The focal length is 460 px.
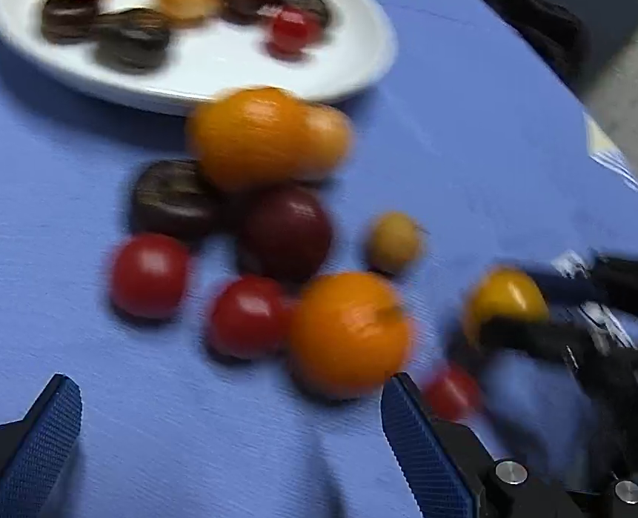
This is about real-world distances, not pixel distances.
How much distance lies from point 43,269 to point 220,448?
0.10 meters

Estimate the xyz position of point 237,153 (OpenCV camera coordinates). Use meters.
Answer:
(-0.028, -0.037, 0.156)

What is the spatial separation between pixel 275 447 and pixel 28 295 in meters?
0.11

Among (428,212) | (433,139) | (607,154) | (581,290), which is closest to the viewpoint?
(581,290)

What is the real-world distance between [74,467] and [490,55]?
0.48 m

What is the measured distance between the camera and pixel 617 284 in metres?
0.18

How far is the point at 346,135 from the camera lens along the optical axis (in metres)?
0.21

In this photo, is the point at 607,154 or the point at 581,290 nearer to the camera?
the point at 581,290

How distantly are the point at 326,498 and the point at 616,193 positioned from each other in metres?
0.39

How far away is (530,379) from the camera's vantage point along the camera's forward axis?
210 millimetres

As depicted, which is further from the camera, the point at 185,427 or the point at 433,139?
the point at 433,139

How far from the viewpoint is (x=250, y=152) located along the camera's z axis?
0.16 m

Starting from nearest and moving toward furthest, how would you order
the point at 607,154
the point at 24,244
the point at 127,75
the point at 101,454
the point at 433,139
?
1. the point at 101,454
2. the point at 24,244
3. the point at 127,75
4. the point at 433,139
5. the point at 607,154

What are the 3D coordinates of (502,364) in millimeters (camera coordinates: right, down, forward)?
(92, 51, 209)

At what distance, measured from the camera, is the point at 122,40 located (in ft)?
0.65

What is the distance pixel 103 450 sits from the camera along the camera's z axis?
129mm

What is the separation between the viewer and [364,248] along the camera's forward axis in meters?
0.21

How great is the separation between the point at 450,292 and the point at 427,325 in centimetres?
2.7

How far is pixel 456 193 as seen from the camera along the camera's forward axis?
0.869 feet

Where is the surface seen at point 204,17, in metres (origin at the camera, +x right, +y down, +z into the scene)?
(-0.069, -0.159, 0.262)

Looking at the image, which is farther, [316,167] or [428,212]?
[428,212]

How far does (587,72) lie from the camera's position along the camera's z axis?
123.5 centimetres

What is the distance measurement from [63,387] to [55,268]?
74mm
